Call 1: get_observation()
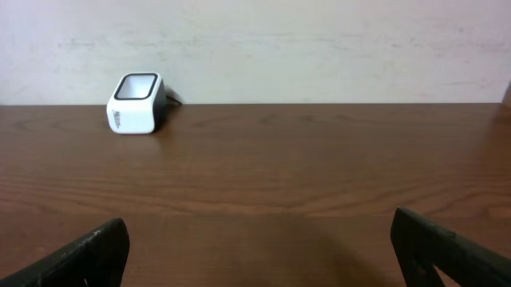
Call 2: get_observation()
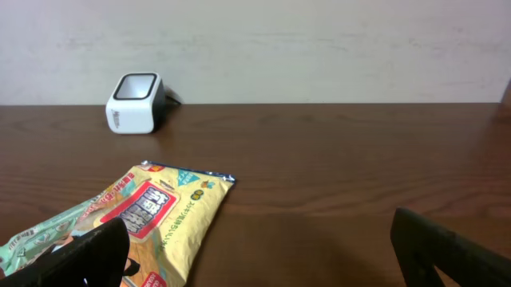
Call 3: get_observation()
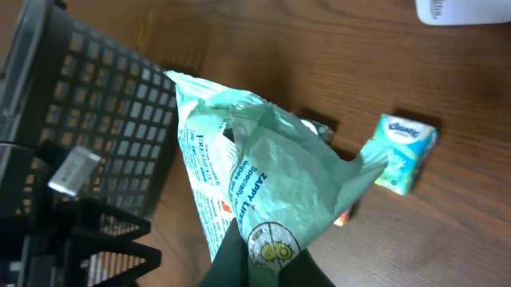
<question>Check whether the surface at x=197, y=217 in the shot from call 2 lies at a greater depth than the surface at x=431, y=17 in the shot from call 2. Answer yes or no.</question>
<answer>no</answer>
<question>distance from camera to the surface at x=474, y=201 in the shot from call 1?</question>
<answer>approximately 32.6 centimeters</answer>
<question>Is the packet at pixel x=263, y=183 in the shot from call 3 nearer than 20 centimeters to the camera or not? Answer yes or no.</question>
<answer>yes</answer>
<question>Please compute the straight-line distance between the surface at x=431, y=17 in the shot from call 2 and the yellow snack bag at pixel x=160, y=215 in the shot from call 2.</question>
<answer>approximately 61.2 centimeters</answer>
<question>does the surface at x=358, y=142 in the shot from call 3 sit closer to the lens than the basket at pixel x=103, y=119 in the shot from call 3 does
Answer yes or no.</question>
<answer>yes</answer>
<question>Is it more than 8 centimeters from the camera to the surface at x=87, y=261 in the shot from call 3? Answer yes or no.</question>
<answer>yes</answer>
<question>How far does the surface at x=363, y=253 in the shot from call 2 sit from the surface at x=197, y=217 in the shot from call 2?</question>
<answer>approximately 17.9 centimeters</answer>
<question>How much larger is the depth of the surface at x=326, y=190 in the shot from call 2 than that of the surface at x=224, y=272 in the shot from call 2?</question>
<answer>approximately 9.8 centimeters</answer>
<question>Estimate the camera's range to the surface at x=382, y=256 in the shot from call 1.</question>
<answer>approximately 26.3 centimeters</answer>
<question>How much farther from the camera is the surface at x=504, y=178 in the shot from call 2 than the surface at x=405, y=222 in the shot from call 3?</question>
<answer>9.3 centimeters</answer>
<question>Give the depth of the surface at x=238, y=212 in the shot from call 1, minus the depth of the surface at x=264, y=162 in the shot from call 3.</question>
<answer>24.3 centimeters</answer>
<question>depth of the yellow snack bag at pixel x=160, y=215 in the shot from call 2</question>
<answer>approximately 27.3 centimeters</answer>
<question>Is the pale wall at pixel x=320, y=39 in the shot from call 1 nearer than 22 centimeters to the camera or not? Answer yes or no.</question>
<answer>no</answer>
